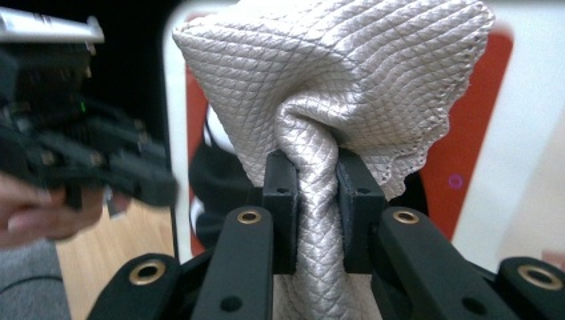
The distance between the lens and the spot at pixel x=200, y=27 is 0.078m.
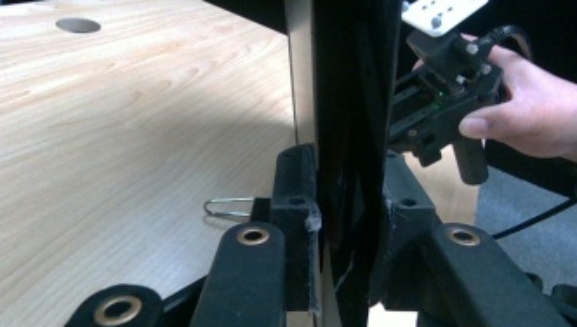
The distance between the lens and the spot at pixel x=80, y=53 is 0.424m.
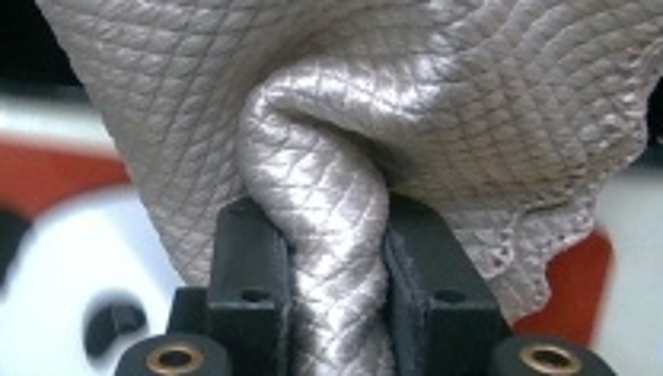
The distance between the lens and the spot at pixel x=87, y=294 is 0.144m.
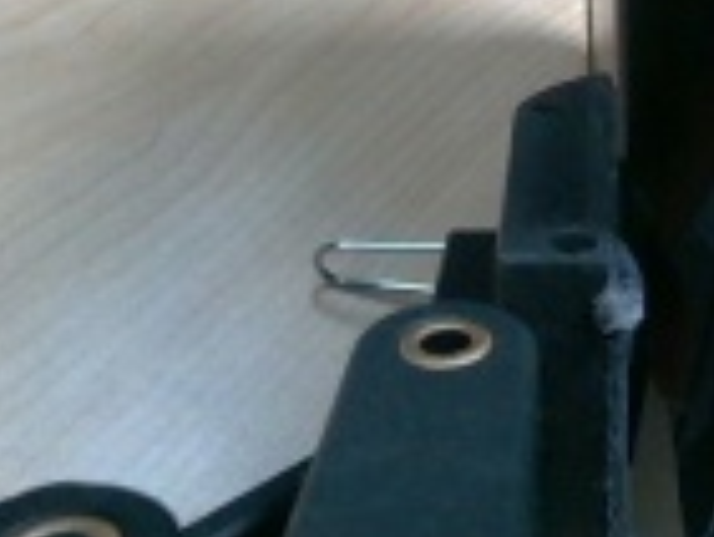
The distance between the lens and the spot at pixel x=306, y=179 is 0.318m.
